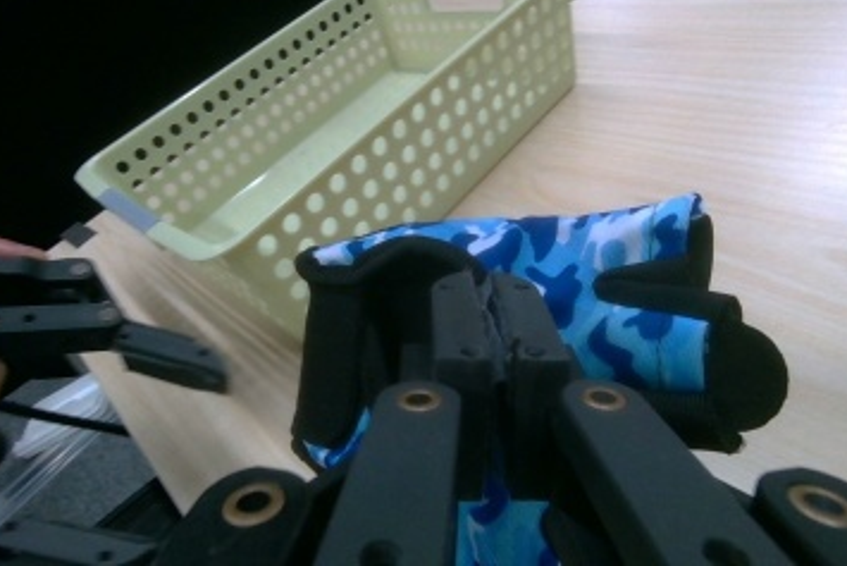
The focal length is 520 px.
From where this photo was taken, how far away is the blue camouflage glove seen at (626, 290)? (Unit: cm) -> Approximately 13.1 cm.
